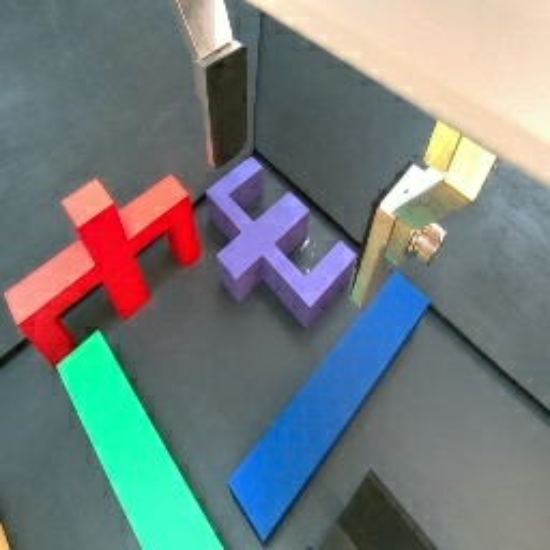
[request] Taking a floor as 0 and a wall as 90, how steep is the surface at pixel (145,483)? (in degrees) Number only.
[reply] 1
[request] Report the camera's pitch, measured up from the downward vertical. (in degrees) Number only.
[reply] 37
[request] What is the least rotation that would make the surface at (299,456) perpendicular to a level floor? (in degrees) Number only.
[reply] 88
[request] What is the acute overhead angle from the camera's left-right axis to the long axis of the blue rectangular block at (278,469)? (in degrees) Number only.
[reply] 44
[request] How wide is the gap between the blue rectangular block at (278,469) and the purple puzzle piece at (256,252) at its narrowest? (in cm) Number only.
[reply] 3
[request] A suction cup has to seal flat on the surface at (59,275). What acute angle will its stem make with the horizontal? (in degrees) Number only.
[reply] 89
